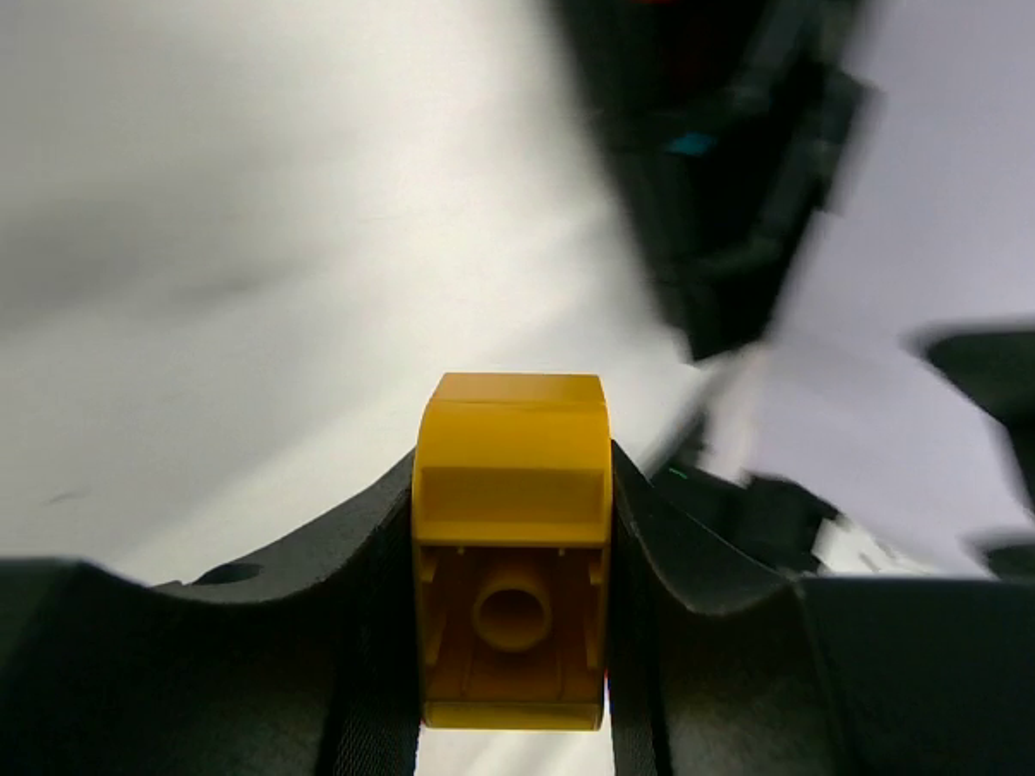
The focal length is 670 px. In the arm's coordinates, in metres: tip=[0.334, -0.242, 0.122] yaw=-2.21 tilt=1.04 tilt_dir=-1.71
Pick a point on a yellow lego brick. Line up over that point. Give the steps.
Yellow lego brick: at (512, 488)
Where the gripper would land: (232, 334)
Gap right in the picture ≈ -0.032 m, ignoring height (the point only appears right of the landing spot because of the viewpoint)
Gap up in the picture ≈ 0.018 m, ignoring height (the point only appears below the landing spot because of the viewpoint)
Picture right, in the arm's axes = (cos(yaw), sin(yaw)) = (cos(-2.21), sin(-2.21)) = (-0.597, -0.803)
Picture up, in the arm's axes = (-sin(yaw), cos(yaw)) = (0.803, -0.597)
Move = gap right · picture right + gap up · picture up = -0.032 · (-0.597, -0.803) + 0.018 · (0.803, -0.597) = (0.034, 0.015) m
New position = tip + move = (0.334, -0.242) + (0.034, 0.015) = (0.368, -0.227) m
Distance to move = √(0.034² + 0.015²) = 0.037 m
Lined up already (within 0.02 m)? 0.037 ≥ 0.02, so no
